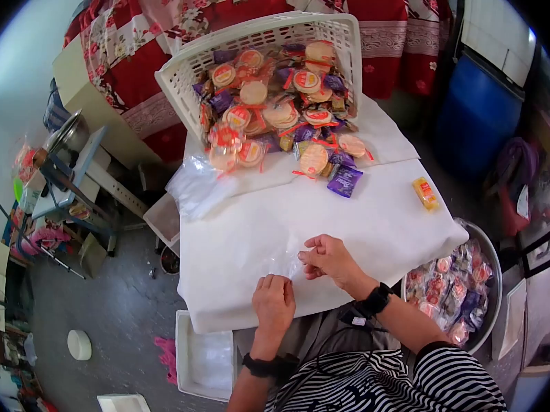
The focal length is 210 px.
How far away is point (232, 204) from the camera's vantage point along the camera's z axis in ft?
1.716

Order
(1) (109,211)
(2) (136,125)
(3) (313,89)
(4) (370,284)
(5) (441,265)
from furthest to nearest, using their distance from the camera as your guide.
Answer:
(1) (109,211), (2) (136,125), (5) (441,265), (3) (313,89), (4) (370,284)

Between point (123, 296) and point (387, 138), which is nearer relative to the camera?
point (387, 138)

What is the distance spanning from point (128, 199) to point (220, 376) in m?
0.841

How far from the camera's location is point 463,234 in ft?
1.247

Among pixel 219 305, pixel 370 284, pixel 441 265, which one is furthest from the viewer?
pixel 441 265

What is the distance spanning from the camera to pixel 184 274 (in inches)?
18.44

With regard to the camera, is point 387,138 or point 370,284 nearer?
point 370,284

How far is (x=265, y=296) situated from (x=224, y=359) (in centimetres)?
48.2

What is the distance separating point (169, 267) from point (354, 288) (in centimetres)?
87.0

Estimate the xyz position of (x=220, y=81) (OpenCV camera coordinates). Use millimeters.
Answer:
(-162, -381, 548)

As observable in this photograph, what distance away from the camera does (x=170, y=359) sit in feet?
2.177

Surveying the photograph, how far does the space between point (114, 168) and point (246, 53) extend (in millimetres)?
734

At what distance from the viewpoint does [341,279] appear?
32.5cm

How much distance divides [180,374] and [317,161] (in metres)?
0.827

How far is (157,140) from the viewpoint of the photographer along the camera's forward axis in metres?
0.938

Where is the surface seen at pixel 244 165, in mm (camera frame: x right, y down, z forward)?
(-83, -110, 564)

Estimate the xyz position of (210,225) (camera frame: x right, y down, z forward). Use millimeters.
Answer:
(-158, 46, 504)

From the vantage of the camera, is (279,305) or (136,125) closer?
(279,305)

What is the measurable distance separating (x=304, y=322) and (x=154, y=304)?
2.677ft

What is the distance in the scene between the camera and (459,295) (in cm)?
58.6

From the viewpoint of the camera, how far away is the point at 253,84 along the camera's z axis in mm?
532

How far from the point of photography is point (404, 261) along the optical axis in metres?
0.420
